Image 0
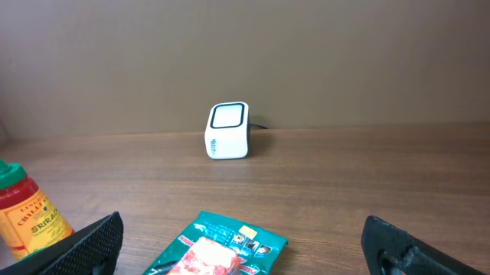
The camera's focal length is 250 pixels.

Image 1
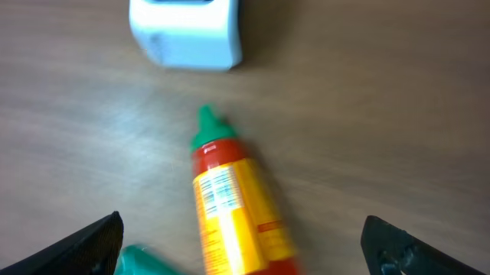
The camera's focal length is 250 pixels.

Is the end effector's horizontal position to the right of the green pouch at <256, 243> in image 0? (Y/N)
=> N
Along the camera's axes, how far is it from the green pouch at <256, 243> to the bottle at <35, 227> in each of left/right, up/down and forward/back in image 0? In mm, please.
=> 244 mm left, 27 mm up, 24 mm back
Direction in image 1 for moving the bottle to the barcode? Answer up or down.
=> Up
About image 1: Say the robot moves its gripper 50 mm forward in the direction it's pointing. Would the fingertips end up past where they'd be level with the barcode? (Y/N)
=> N
